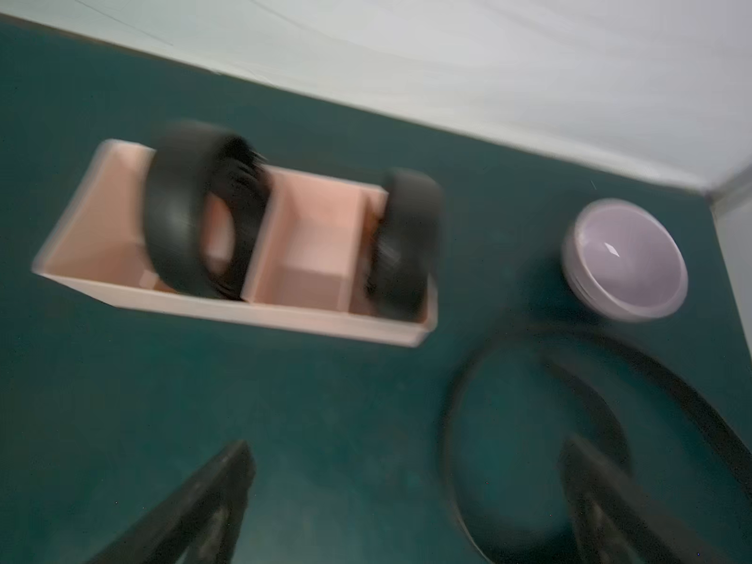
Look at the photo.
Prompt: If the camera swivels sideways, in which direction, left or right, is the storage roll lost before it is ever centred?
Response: Right

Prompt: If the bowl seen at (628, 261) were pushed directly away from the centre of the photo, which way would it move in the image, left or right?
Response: Right

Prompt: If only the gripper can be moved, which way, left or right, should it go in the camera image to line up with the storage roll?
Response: Left

